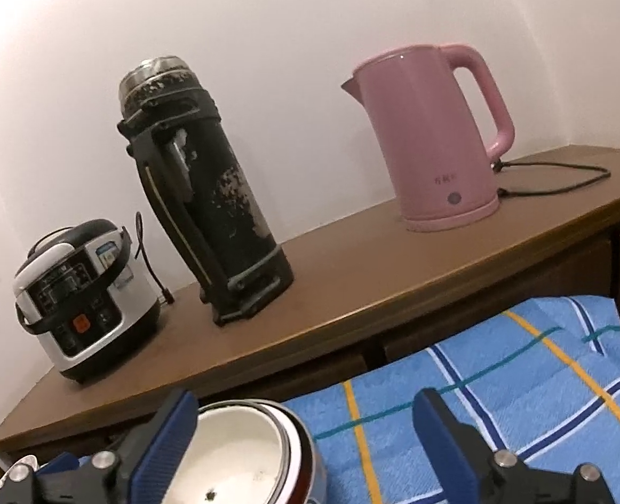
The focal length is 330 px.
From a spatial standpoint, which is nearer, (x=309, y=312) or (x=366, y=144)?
(x=309, y=312)

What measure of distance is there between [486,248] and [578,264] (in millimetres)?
132

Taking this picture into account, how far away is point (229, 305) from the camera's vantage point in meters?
0.357

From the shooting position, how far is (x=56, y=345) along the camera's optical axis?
33.8 cm

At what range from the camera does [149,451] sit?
70 mm

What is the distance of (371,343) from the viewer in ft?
0.960

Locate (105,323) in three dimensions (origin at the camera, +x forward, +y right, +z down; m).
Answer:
(0.368, -0.274, 0.085)

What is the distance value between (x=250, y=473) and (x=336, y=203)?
0.548m

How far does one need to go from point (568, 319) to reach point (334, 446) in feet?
0.750

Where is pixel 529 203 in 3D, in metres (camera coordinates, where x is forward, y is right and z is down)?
(0.355, 0.284, -0.076)

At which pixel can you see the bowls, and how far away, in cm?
(228,496), 16.3 cm

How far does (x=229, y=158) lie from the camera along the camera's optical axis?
0.361m

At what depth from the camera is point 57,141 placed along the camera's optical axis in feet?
1.894

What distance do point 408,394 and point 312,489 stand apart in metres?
0.125

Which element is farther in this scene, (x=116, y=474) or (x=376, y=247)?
(x=376, y=247)

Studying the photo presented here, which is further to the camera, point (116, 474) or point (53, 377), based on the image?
point (53, 377)

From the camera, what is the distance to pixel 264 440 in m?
0.170

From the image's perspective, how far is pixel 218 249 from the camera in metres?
0.346
